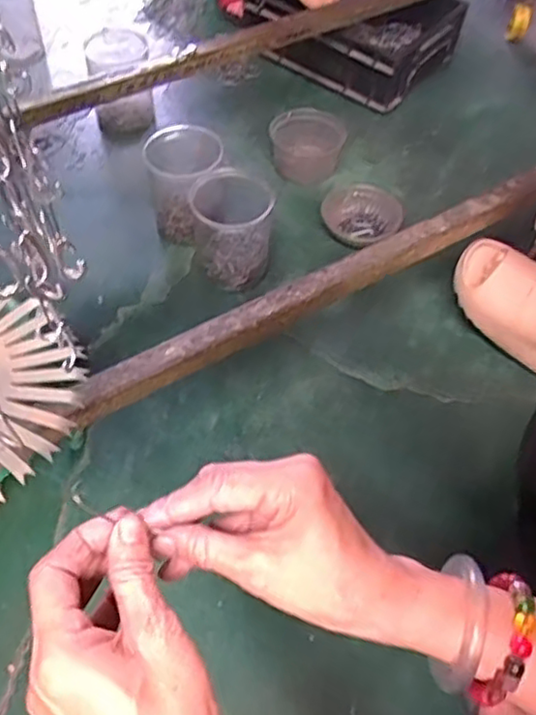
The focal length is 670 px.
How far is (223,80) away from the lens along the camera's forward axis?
118.6cm

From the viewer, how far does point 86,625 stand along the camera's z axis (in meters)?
0.274

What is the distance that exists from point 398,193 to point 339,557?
0.830 meters

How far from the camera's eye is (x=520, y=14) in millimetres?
1237

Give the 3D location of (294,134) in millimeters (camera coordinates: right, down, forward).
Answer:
(43, -365, 1074)

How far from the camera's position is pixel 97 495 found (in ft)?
2.395

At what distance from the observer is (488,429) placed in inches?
31.25

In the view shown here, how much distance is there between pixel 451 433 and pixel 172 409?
334mm

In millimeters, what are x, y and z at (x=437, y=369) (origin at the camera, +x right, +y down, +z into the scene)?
(214, 14, 844)

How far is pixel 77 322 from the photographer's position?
0.869 metres

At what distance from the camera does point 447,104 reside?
1151 millimetres

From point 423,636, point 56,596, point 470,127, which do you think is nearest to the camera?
point 56,596

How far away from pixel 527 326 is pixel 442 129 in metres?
0.477

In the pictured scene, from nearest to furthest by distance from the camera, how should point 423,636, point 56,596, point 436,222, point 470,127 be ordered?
1. point 56,596
2. point 423,636
3. point 436,222
4. point 470,127

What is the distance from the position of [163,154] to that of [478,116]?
0.568 m

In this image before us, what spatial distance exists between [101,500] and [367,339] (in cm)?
38.3

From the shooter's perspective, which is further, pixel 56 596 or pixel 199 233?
pixel 199 233

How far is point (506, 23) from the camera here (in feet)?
4.167

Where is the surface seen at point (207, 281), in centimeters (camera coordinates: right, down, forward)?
(-8.2, -10.3, 89.4)

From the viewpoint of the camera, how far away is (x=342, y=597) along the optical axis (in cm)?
30.8

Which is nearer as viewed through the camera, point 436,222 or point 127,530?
point 127,530

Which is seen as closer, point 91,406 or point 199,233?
point 91,406

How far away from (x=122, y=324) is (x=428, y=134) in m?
0.624
